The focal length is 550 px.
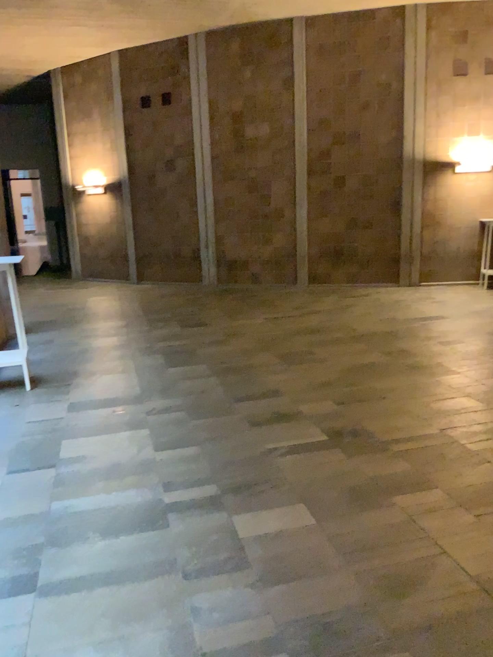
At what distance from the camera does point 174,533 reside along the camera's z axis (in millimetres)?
2615

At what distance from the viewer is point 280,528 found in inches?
103

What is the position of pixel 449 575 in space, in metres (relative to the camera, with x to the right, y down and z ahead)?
(0.84, 1.05, 2.25)

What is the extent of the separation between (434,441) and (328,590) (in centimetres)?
159

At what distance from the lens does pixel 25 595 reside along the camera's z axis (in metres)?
2.24

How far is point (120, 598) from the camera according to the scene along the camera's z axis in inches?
86.7

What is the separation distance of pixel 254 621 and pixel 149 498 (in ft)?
3.50

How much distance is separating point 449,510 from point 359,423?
3.79 ft

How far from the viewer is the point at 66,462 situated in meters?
3.42

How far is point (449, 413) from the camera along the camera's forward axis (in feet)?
12.8

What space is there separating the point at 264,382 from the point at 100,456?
1.69m

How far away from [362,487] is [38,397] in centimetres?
285

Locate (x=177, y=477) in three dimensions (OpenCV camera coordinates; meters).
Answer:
(-0.40, 0.90, 3.16)

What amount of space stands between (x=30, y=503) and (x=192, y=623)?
1.32 meters

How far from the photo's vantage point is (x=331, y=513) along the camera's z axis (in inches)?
108

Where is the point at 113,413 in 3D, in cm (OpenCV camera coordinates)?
(-101, 70, 416)

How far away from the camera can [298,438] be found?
11.9 ft

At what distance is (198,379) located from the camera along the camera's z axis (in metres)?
4.82
